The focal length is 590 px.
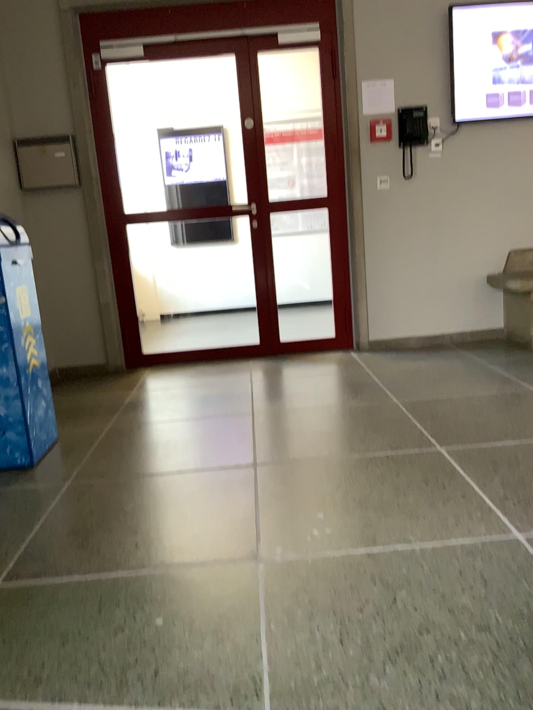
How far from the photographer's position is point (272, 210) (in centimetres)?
412

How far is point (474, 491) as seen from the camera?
192 centimetres

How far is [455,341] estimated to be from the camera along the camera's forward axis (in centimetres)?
407

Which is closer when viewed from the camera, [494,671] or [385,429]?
[494,671]

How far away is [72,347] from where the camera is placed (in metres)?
4.25

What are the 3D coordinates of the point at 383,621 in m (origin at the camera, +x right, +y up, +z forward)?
(0.26, -0.62, 1.34)

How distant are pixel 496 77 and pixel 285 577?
12.1 feet

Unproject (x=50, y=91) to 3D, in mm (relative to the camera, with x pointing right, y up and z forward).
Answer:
(-1420, 1688, 3918)

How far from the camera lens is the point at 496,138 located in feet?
13.3

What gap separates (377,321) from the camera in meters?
4.27

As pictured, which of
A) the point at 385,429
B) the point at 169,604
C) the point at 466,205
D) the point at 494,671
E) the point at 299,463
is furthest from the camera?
the point at 466,205

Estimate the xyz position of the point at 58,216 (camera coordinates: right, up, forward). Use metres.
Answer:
(-1.42, 0.90, 4.07)

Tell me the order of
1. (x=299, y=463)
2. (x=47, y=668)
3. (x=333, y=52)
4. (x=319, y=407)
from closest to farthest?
(x=47, y=668) < (x=299, y=463) < (x=319, y=407) < (x=333, y=52)

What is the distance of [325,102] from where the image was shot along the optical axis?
3965 mm

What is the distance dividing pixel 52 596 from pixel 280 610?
0.61 metres

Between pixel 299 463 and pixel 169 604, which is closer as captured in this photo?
pixel 169 604

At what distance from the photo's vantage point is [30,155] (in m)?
3.86

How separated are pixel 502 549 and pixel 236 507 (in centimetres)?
81

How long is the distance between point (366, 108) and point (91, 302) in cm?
231

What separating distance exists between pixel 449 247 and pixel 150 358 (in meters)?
2.26

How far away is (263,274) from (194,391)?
1127 millimetres

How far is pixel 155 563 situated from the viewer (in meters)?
1.67

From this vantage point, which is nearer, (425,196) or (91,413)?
(91,413)
